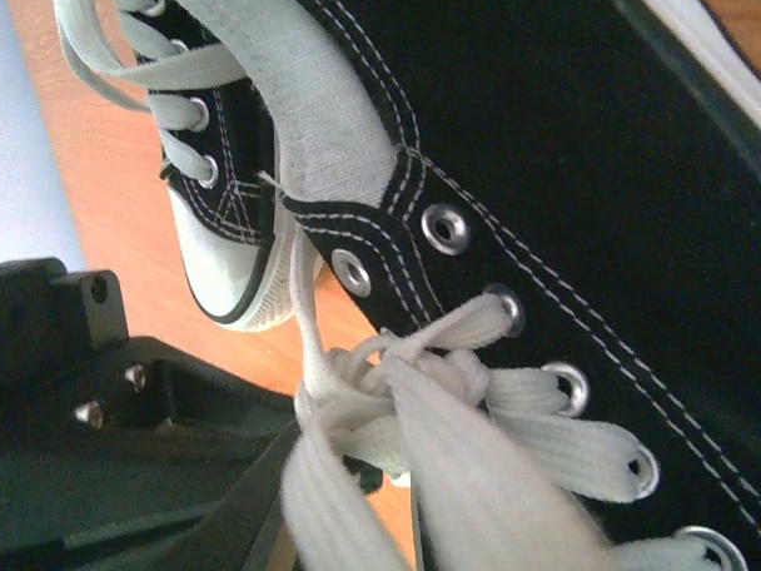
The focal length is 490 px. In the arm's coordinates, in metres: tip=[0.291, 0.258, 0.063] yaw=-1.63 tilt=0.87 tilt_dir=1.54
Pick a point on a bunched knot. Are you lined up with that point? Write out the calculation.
Bunched knot: pixel (392, 376)
Going straight down, the gripper lands at: (366, 443)
Offset right in the image ≈ 0.005 m
Offset up in the image ≈ 0.017 m
Image right, in the arm's axes = (cos(yaw), sin(yaw)) = (cos(-1.63), sin(-1.63)) = (-0.059, -0.998)
Image up, in the arm's axes = (-sin(yaw), cos(yaw)) = (0.998, -0.059)
Move = offset right × image right + offset up × image up = 0.005 × (-0.059, -0.998) + 0.017 × (0.998, -0.059) = (0.017, -0.006) m
New position = tip + move = (0.291, 0.258) + (0.017, -0.006) = (0.308, 0.252) m
Distance to move = √(0.017² + (-0.006)²) = 0.018 m
Lined up (within 0.02 m)? 0.018 < 0.02, so yes
